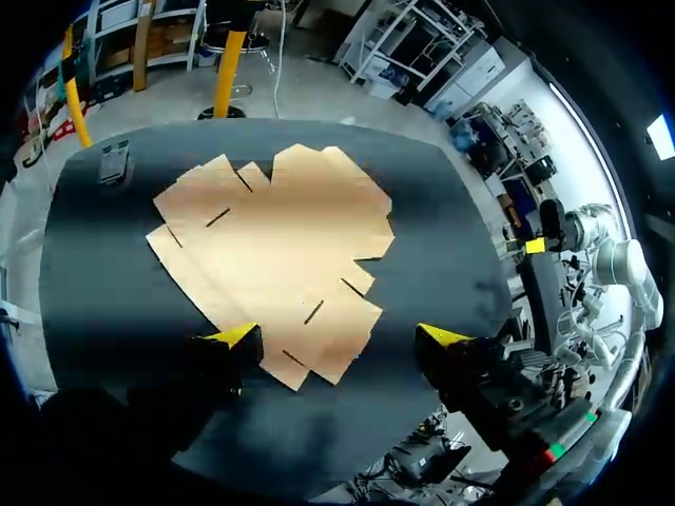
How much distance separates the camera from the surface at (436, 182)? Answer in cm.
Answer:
That's 60.7 cm.
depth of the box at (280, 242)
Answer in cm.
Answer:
About 31.0 cm.
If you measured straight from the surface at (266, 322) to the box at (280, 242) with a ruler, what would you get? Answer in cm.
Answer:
It's about 11.3 cm.
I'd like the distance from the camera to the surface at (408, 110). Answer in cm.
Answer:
279.5 cm or so.
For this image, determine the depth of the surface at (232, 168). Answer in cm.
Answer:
32.0 cm from the camera.
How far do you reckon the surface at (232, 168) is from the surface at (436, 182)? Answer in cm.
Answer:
I'd say 55.1 cm.
